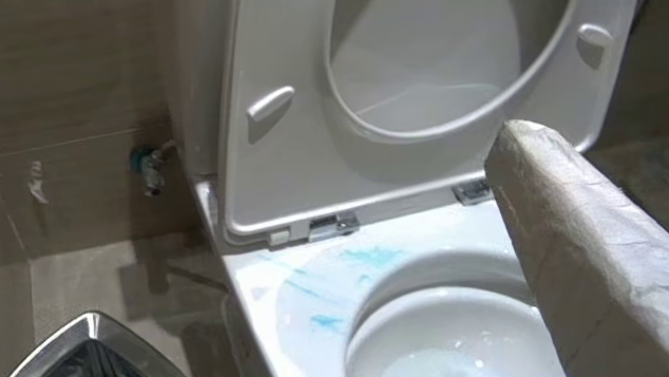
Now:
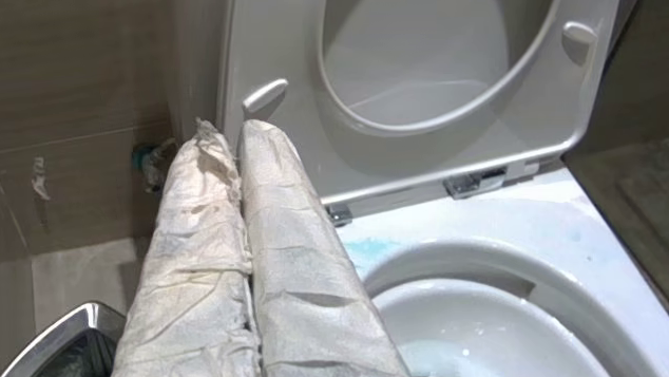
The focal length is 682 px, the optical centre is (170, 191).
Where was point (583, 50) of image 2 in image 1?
[598, 52]
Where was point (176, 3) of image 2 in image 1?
[178, 8]
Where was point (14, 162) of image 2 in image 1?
[10, 165]
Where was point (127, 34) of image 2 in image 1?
[125, 35]
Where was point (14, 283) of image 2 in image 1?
[12, 288]
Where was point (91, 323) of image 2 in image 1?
[91, 333]
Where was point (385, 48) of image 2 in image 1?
[394, 52]
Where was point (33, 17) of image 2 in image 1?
[28, 18]
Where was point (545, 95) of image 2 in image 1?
[557, 99]
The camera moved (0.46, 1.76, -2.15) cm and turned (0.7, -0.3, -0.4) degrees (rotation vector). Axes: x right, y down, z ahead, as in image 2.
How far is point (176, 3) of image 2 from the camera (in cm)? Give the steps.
Same point in image 1: (178, 8)
Lens distortion: small
With the camera's turn undone = (178, 8) rotated by (-0.7, 0.3, 0.4) degrees = (183, 17)
Disparity in y = 17 − 3 = 14 px
Pixels from centre = 17 − 191 = -174 px
Depth = (focal length × move down − pixels from centre × move ahead) / disparity = (682 × 1.76 − (-174) × (-2.15)) / 14 = (1200.32 − 374.1) / 14 = 826.22 / 14 = 59.0 cm
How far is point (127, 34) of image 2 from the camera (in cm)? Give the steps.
Same point in image 1: (125, 35)
Lens distortion: small
With the camera's turn undone = (125, 35) rotated by (-0.7, 0.3, 0.4) degrees = (130, 43)
Disparity in y = 43 − 34 = 9 px, too small to triangulate
Depth by eye ≈ 92.6 cm
